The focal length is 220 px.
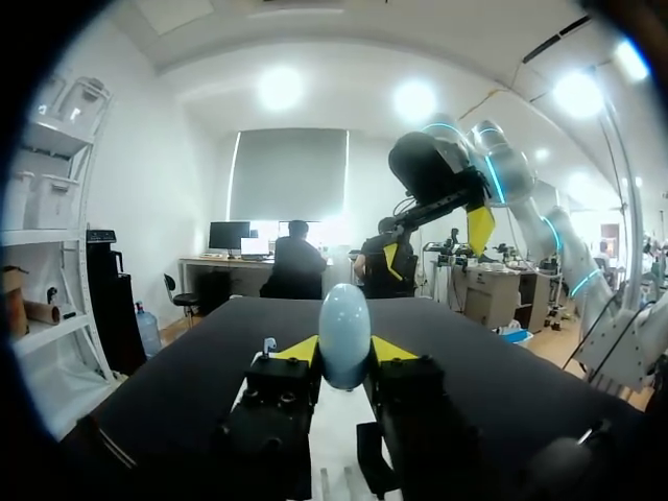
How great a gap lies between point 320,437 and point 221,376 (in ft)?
0.57

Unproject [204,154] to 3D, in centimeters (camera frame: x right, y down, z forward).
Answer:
(-178.2, -128.0, 216.9)

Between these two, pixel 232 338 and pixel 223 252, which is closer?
pixel 232 338

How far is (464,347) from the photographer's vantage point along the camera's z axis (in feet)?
1.14

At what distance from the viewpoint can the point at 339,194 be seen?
8.922ft

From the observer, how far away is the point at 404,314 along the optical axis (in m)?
0.56

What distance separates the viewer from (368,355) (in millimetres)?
103

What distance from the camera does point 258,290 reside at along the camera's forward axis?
8.318 ft

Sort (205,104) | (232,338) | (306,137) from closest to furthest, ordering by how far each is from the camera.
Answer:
1. (232,338)
2. (205,104)
3. (306,137)

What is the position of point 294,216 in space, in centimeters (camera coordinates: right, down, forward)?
(-61.4, -48.6, 267.6)

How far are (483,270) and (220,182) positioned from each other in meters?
3.24

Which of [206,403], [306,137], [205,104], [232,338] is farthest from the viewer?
[306,137]

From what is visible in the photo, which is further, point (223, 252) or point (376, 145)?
point (376, 145)

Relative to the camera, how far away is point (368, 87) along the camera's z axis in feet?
5.67

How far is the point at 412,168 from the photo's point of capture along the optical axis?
0.24 meters

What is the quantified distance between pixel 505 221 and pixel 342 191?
8.144 feet

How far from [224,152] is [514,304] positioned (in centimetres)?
380.2

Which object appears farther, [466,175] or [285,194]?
[285,194]

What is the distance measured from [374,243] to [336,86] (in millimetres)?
1643

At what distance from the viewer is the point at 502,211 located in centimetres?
268.2

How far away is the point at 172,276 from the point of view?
70.75 inches

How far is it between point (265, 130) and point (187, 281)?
7.283 feet

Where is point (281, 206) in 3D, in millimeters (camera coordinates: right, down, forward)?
(-793, -624, 2655)
